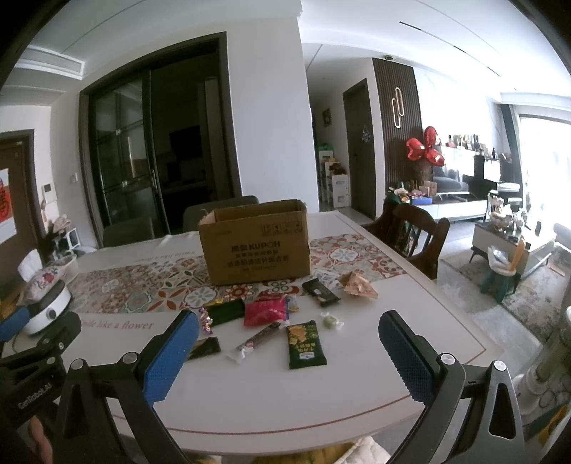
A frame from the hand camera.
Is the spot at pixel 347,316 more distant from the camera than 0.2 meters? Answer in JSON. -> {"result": true}
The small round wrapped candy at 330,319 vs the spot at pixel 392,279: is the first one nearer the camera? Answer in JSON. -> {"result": true}
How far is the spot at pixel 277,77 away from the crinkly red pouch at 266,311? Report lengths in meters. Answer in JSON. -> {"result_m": 1.712}
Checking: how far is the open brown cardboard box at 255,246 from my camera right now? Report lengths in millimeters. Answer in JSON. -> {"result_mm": 454}
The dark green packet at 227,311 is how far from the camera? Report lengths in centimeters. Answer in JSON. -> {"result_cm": 39.2}
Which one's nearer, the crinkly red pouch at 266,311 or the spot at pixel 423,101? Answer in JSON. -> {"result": "crinkly red pouch at 266,311"}
